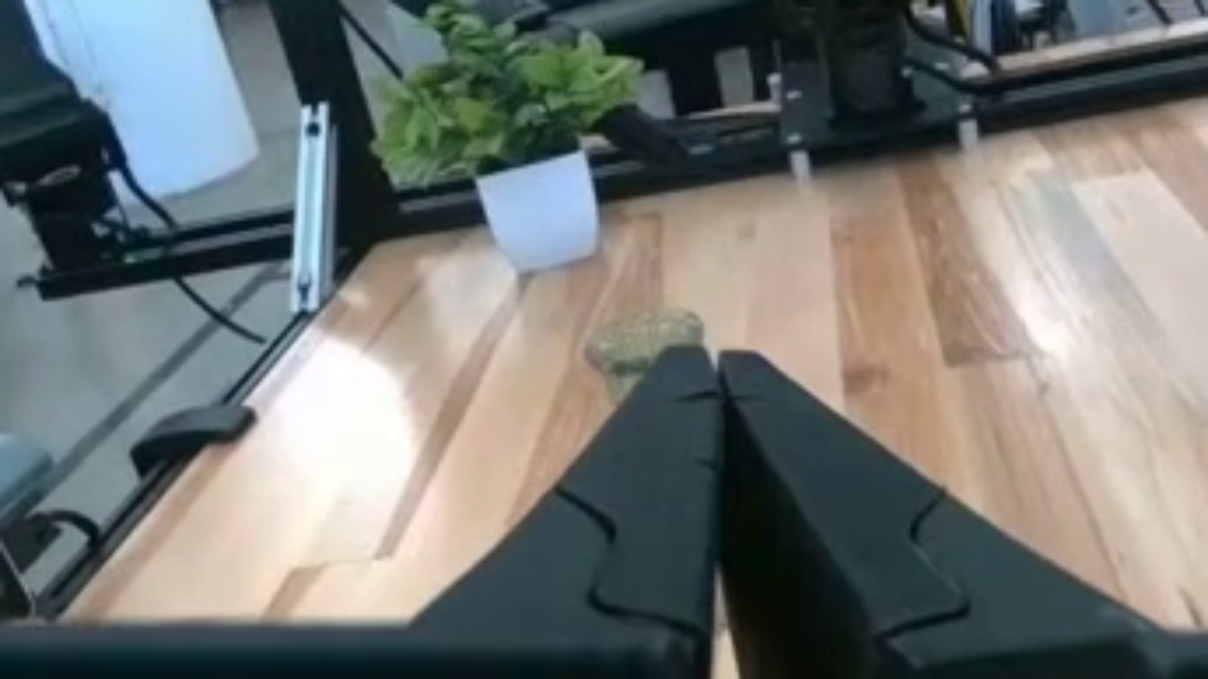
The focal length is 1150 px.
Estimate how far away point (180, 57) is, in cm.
358.1
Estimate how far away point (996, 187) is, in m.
0.637
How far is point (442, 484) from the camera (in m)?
0.479
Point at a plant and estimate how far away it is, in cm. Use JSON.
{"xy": [491, 110], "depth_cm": 62.9}
